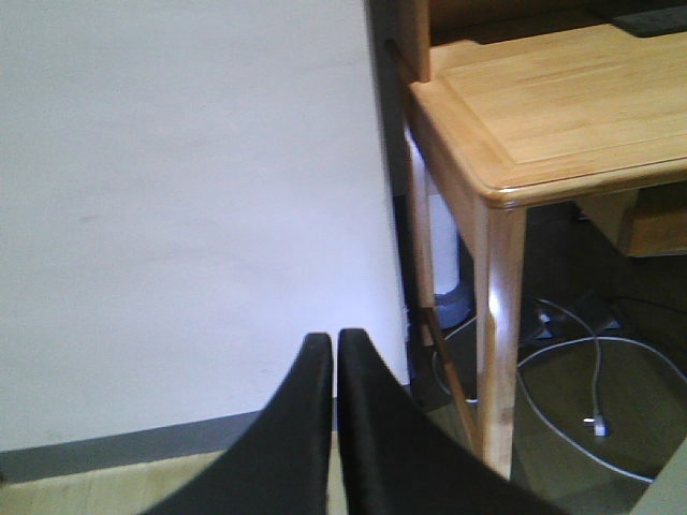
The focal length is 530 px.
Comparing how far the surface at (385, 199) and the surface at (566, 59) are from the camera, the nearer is the surface at (566, 59).
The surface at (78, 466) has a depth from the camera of 111.4 centimeters.
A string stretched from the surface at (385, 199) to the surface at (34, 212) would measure 52.8 centimeters.
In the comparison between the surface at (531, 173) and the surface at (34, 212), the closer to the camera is the surface at (531, 173).
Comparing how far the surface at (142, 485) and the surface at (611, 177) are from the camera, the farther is the surface at (142, 485).
